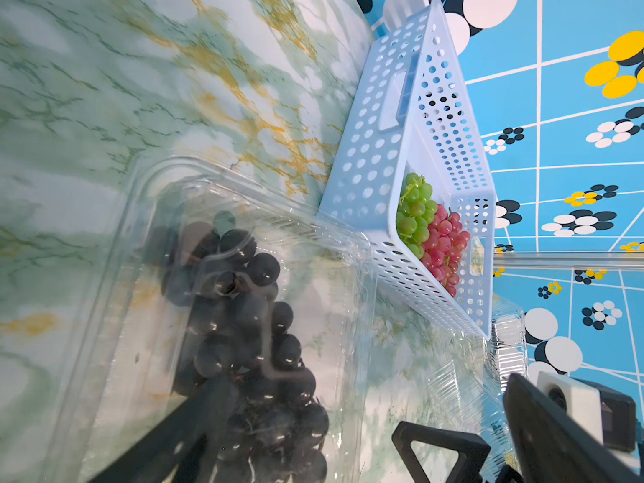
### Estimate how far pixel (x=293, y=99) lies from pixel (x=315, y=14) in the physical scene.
90 mm

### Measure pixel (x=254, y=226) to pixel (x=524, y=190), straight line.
581 mm

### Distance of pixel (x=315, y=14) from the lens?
251 mm

